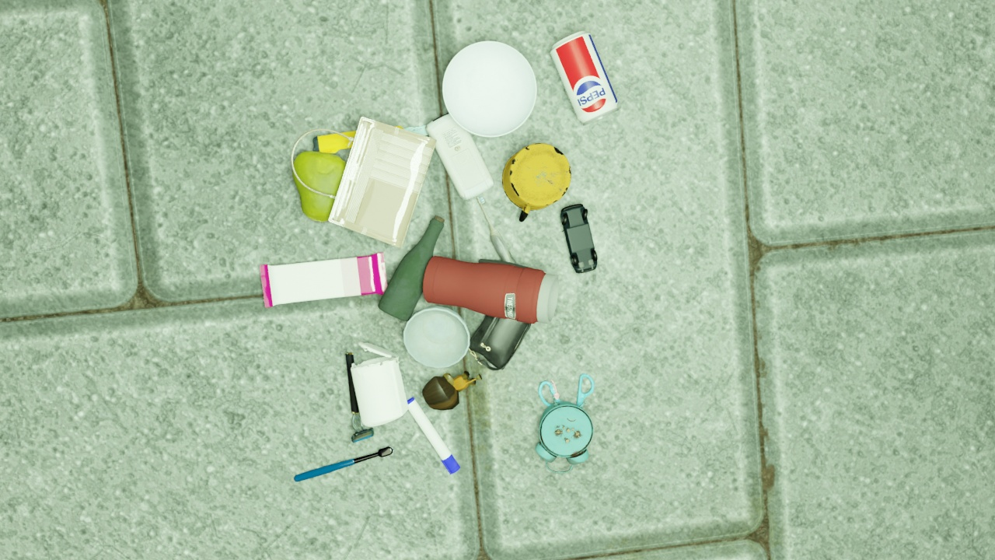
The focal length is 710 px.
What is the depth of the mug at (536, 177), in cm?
112.6
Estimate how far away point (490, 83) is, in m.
1.084
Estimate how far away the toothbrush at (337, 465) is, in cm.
116.9
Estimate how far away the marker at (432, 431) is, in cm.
117.7
